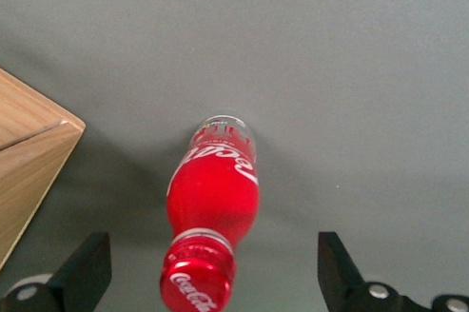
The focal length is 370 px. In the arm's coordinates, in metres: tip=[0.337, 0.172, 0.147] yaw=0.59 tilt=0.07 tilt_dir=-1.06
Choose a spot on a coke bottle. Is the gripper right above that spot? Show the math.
Coke bottle: at (210, 200)
Where the gripper would land: (209, 240)
Gap right in the image ≈ -0.002 m
Gap up in the image ≈ 0.005 m
Image right, in the arm's axes = (cos(yaw), sin(yaw)) = (cos(0.59), sin(0.59)) = (0.831, 0.556)
Image up, in the arm's axes = (-sin(yaw), cos(yaw)) = (-0.556, 0.831)
Move = gap right * image right + gap up * image up = -0.002 * (0.831, 0.556) + 0.005 * (-0.556, 0.831) = (-0.004, 0.003) m
New position = tip + move = (0.337, 0.172) + (-0.004, 0.003) = (0.333, 0.175) m
Distance to move = sqrt((-0.004)^2 + 0.003^2) = 0.005 m
Lined up (within 0.02 m)? 0.005 < 0.02, so yes
